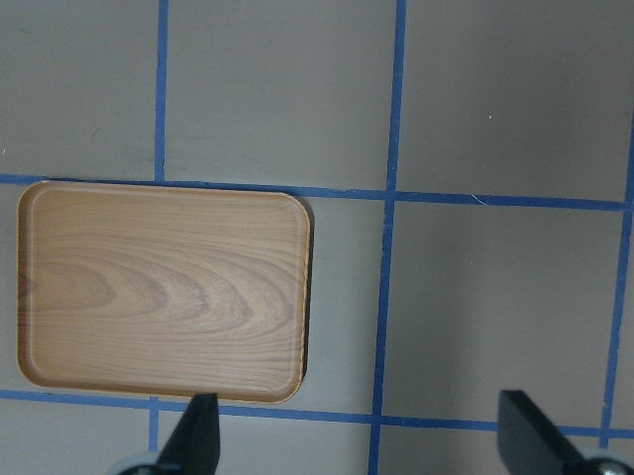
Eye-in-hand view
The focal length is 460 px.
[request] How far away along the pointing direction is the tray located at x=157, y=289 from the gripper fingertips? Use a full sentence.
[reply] The remaining forward travel before the fingers are even with the tray located at x=157, y=289 is 33.2 cm.
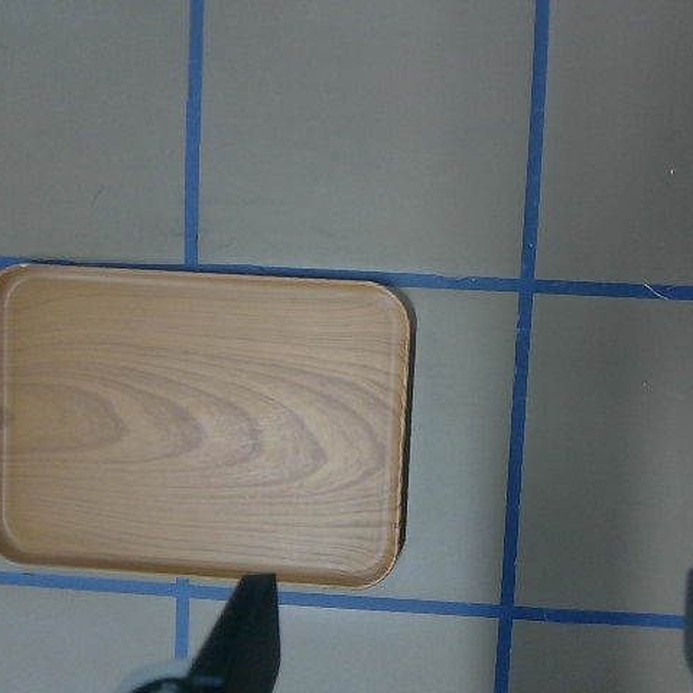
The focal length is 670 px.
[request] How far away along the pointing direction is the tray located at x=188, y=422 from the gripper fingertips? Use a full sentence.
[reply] The remaining forward travel before the fingers are even with the tray located at x=188, y=422 is 33.2 cm.
